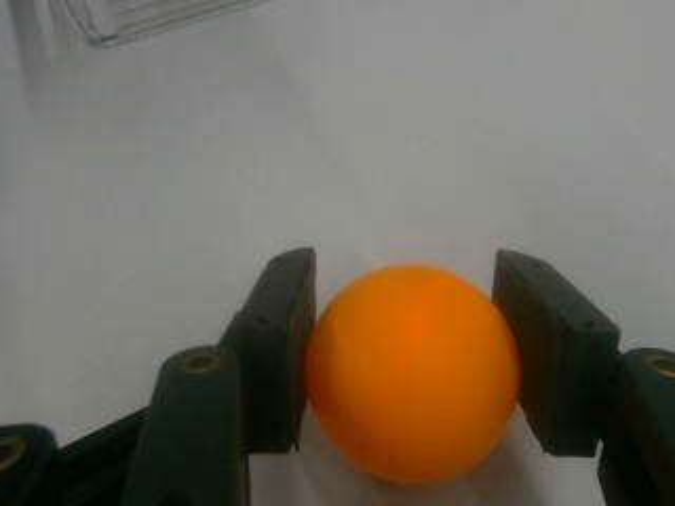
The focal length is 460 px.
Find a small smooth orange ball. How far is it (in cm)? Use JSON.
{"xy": [412, 374], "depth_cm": 6.2}
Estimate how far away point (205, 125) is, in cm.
15.7
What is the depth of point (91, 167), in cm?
14.9
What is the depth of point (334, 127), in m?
0.155
